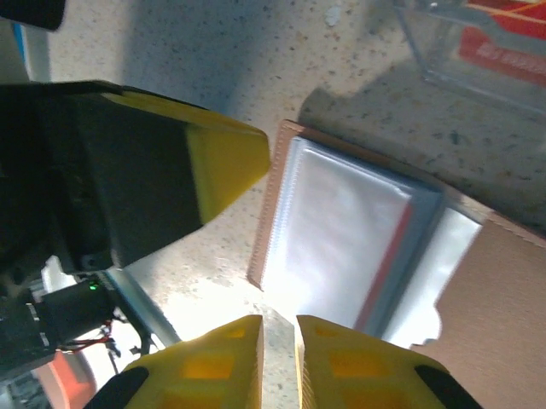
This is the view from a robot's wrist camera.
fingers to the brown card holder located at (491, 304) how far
75 millimetres
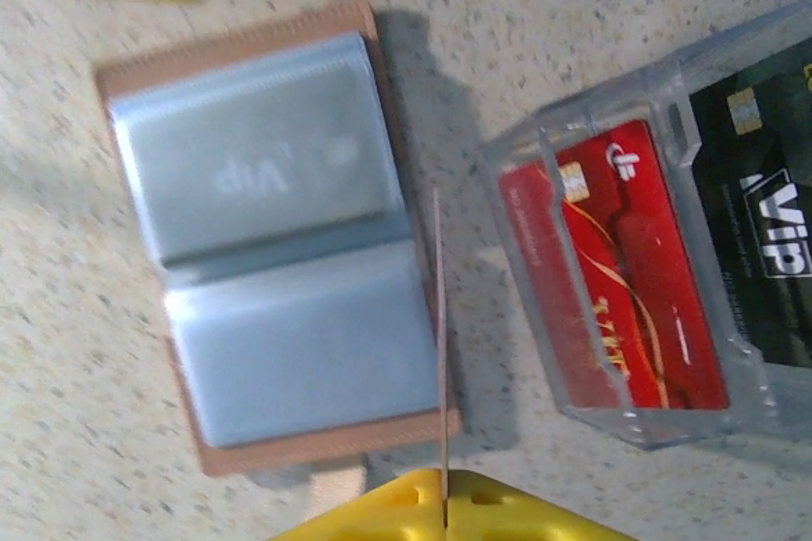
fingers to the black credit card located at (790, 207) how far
120 millimetres
